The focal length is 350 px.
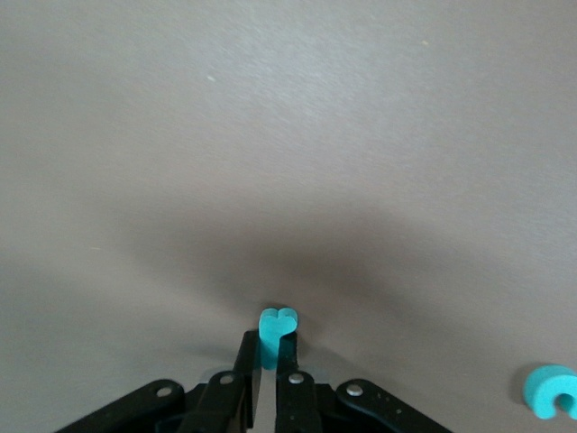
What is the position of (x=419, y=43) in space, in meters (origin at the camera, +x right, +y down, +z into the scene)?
(0.050, -0.069, 0.136)

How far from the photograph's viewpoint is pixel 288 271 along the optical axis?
0.15 meters

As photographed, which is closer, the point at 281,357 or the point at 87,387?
the point at 281,357

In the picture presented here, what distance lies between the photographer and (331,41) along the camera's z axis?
0.14 meters

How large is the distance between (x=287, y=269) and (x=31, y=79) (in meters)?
0.14

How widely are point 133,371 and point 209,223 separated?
8.2cm

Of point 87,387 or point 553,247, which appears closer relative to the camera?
point 553,247

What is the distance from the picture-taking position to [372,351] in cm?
15.9

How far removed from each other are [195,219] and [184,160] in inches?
1.02

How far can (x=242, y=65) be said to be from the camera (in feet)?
0.46

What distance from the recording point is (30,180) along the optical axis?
15.3cm

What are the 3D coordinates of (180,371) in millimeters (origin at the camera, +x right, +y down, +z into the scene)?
(-53, 72, 165)

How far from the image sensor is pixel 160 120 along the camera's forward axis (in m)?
0.15

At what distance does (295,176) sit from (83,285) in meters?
0.11

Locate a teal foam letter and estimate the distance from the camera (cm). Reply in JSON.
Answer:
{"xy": [277, 326], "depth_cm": 15.0}

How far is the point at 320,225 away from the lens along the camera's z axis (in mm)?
150

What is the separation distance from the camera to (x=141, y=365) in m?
0.17
